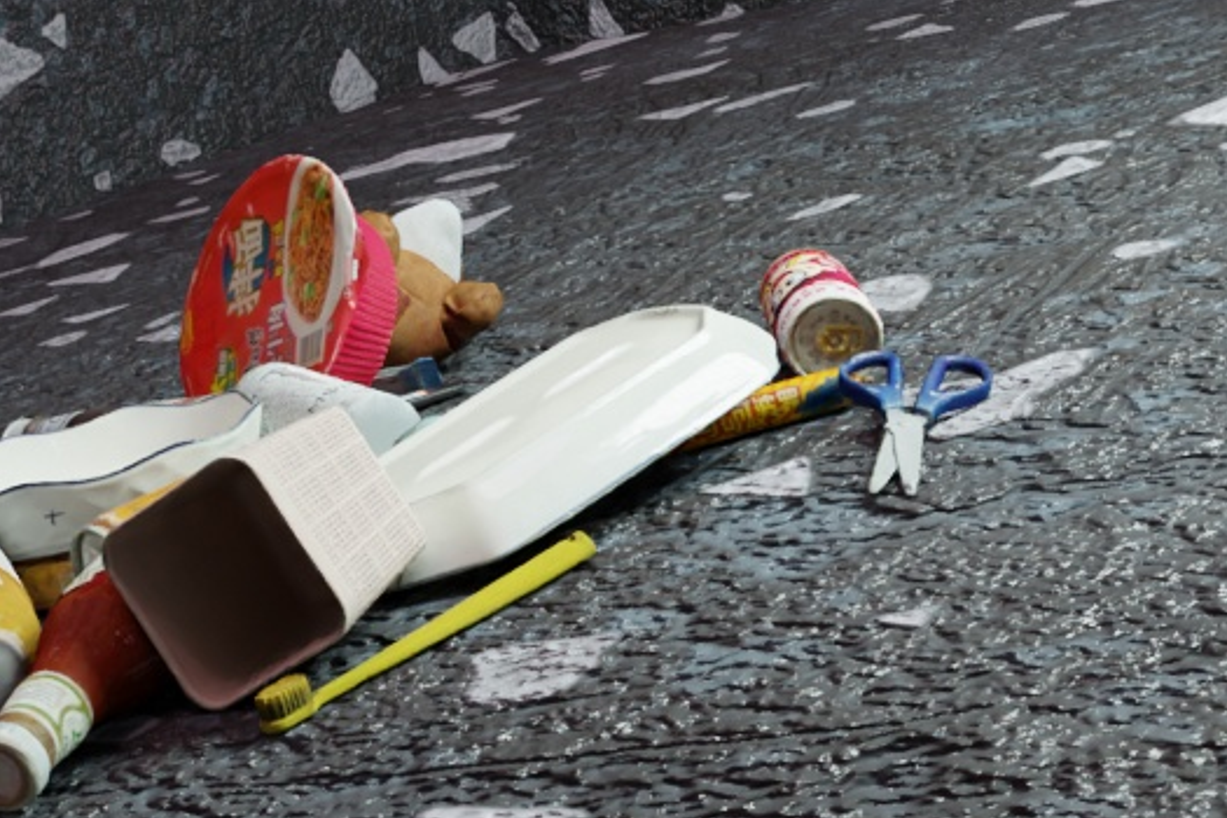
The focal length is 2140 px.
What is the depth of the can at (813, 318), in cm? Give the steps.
Opposite edges: (794, 249), (841, 364)
Actual size ≈ 6.8 cm
Apparent size = √((841 − 794)² + (364 − 249)²) = 124 px
Distance = focal length × actual size ÷ apparent size = 2140 × 6.8 ÷ 124 = 117.4 cm
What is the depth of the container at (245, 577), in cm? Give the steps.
Opposite edges: (144, 635), (392, 479)
Actual size ≈ 12.7 cm
Apparent size = √((392 − 144)² + (635 − 479)²) = 293 px
Distance = focal length × actual size ÷ apparent size = 2140 × 12.7 ÷ 293 = 92.8 cm
